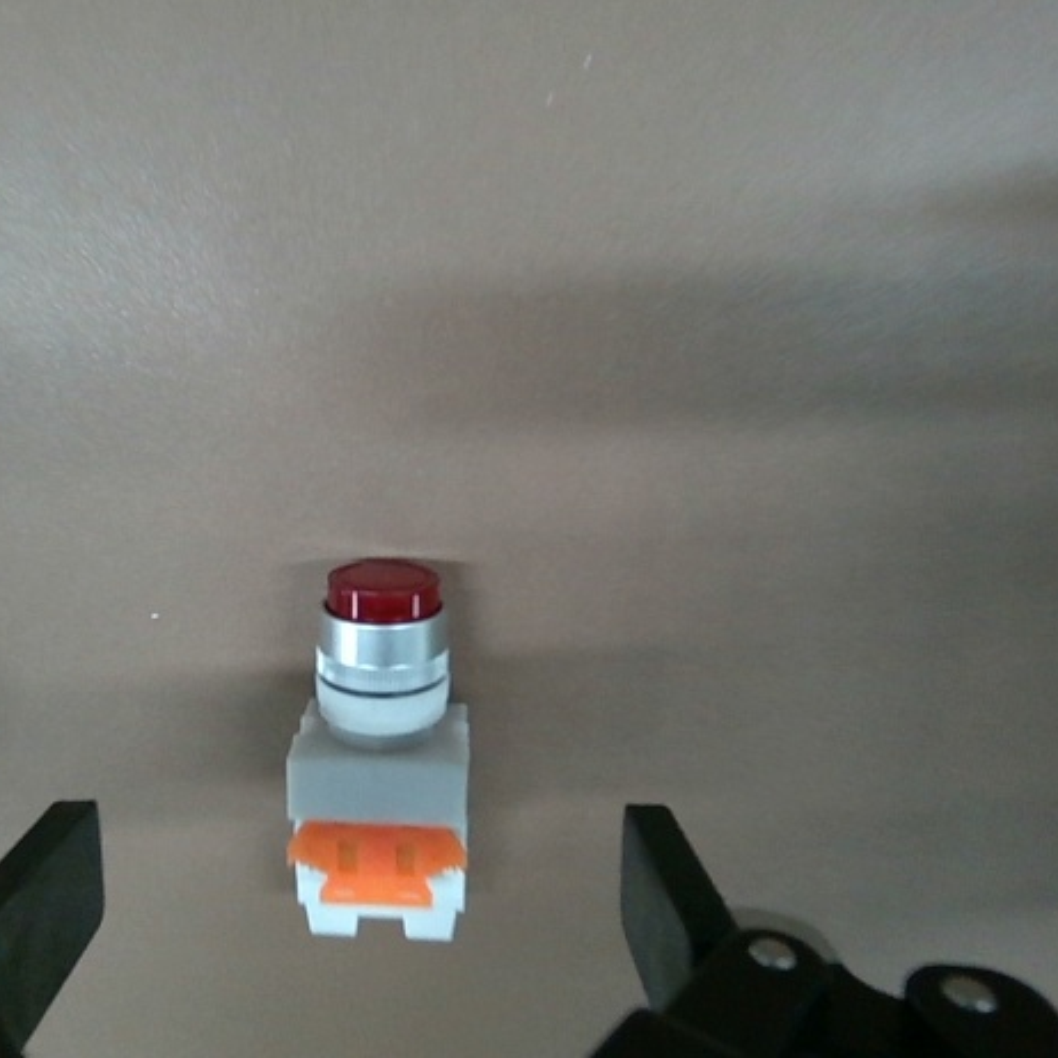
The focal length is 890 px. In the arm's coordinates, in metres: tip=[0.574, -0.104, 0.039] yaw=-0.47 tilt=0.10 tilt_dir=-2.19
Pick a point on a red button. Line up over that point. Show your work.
Red button: at (381, 749)
Spot straight below the gripper: (368, 806)
Offset right in the image ≈ 0.003 m
Offset up in the image ≈ 0.010 m
Image right, in the arm's axes = (cos(yaw), sin(yaw)) = (cos(-0.47), sin(-0.47)) = (0.892, -0.453)
Image up, in the arm's axes = (-sin(yaw), cos(yaw)) = (0.453, 0.892)
Move = offset right · image right + offset up · image up = 0.003 · (0.892, -0.453) + 0.010 · (0.453, 0.892) = (0.007, 0.008) m
New position = tip + move = (0.574, -0.104) + (0.007, 0.008) = (0.581, -0.096) m
Length of the move = √(0.007² + 0.008²) = 0.011 m
Lined up before moving (within 0.02 m)? 0.011 < 0.02, so yes
